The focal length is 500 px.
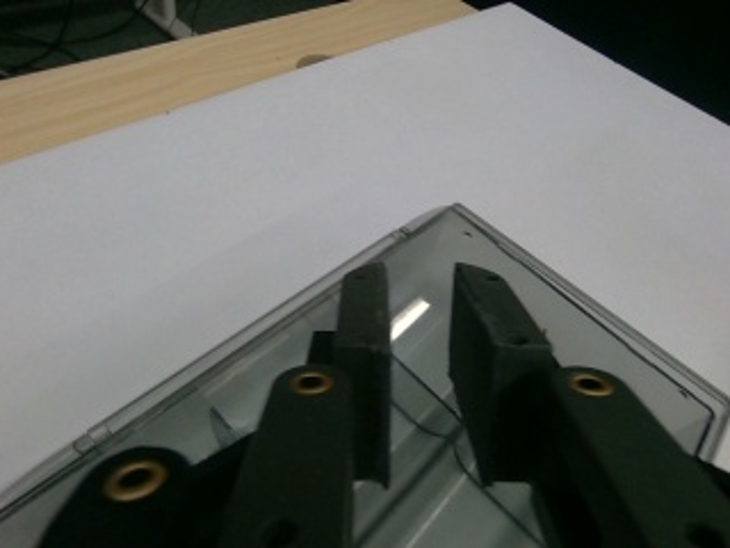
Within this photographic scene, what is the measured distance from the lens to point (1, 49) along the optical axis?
1384 millimetres

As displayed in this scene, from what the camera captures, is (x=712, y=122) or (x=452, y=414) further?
(x=712, y=122)

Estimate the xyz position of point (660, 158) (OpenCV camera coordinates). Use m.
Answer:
(0.225, -0.088, 0.369)

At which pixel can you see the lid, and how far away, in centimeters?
(589,341), 24.2 centimeters

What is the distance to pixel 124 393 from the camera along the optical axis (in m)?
0.181

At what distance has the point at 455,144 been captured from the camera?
325mm

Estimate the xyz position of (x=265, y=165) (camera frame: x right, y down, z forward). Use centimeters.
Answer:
(-5.4, -6.0, 27.5)

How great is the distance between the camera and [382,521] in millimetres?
170

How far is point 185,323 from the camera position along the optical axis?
8.03 inches

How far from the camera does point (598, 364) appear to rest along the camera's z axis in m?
0.233

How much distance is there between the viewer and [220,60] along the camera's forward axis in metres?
0.368

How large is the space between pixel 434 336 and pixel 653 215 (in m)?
0.198

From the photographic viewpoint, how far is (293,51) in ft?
1.305

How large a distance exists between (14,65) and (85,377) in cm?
157.1

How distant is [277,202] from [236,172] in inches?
1.17

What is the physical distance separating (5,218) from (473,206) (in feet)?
0.760

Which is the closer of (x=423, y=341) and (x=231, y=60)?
(x=423, y=341)

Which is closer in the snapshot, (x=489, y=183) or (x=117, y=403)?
(x=117, y=403)
